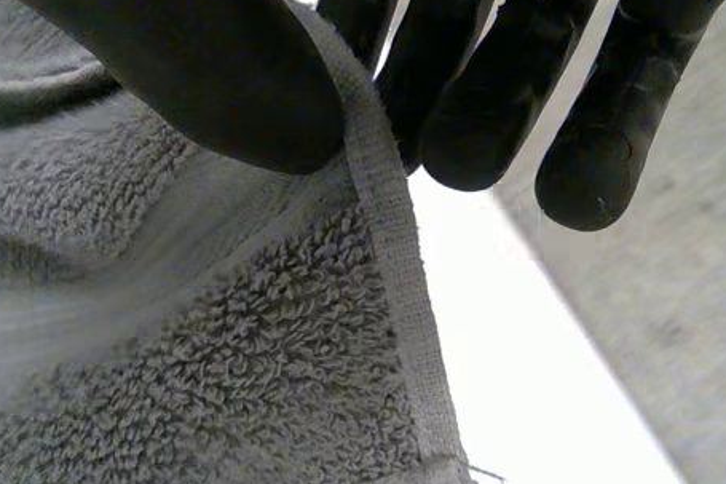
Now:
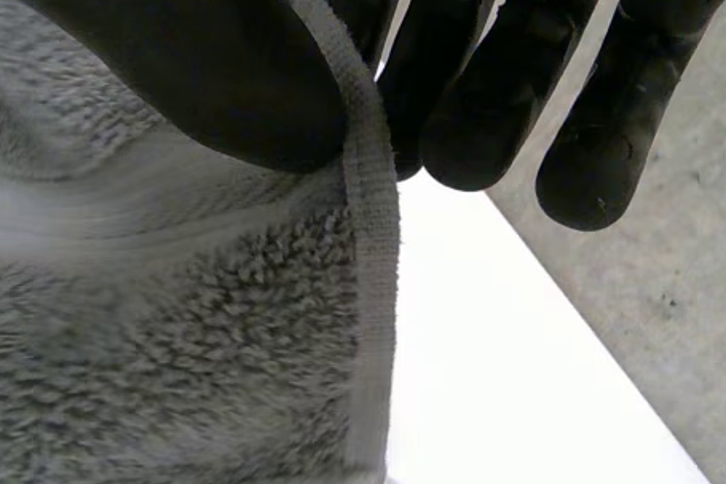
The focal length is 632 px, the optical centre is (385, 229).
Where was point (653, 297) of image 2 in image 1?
[656, 323]
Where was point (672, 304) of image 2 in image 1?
[675, 331]
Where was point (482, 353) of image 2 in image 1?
[480, 370]
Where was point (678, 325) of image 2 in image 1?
[680, 351]
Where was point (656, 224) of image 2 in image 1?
[665, 251]
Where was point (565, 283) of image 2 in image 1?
[573, 302]
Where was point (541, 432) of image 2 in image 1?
[532, 449]
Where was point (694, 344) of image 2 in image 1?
[695, 372]
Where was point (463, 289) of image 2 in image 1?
[467, 305]
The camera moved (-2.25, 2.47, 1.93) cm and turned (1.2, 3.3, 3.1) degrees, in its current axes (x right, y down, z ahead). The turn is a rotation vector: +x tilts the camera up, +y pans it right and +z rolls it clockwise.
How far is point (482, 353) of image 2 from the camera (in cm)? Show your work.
In image 1: (480, 370)
Lens distortion: small
Without the rotation = (480, 370) rotated by (-1.2, -3.3, -3.1) degrees = (451, 379)
Disparity in x = 451 - 482 = -31 px
Pixels from centre = 451 - 385 = 66 px
Depth = (focal length · move right - pixels from centre · move ahead) / disparity = (632 · (-2.25) - 66 · 1.93) / (-31) = (-1422 - 127.38) / (-31) = -1549.38 / (-31) = 50.0 cm
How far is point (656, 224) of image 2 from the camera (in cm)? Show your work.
In image 1: (665, 251)
Lens distortion: small
Without the rotation = (665, 251) rotated by (-1.2, -3.3, -3.1) degrees = (624, 250)
Disparity in x = 624 - 656 = -32 px
Pixels from centre = 624 - 385 = 239 px
Depth = (focal length · move right - pixels from centre · move ahead) / disparity = (632 · (-2.25) - 239 · 1.93) / (-32) = (-1422 - 461.27) / (-32) = -1883.27 / (-32) = 58.9 cm
